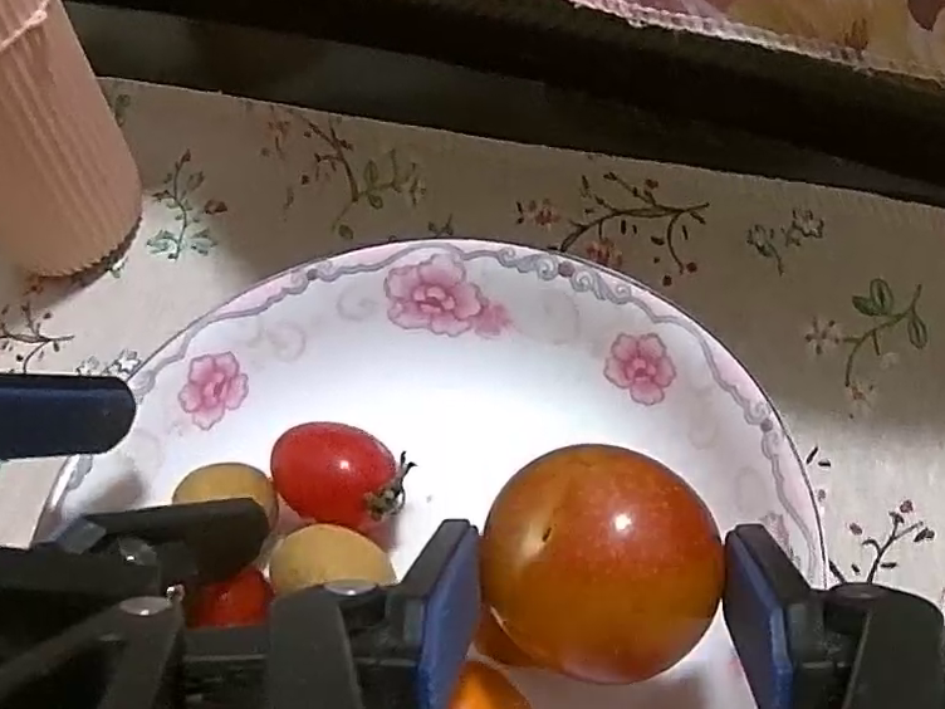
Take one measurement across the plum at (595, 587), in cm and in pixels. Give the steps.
Actual size ~ 3.6 cm
Opposite edges: (575, 677), (628, 448)
Size in the image = sqrt((628 - 575)**2 + (677 - 448)**2) = 235 px
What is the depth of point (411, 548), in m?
0.217
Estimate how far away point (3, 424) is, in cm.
15.6
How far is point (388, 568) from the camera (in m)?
0.195
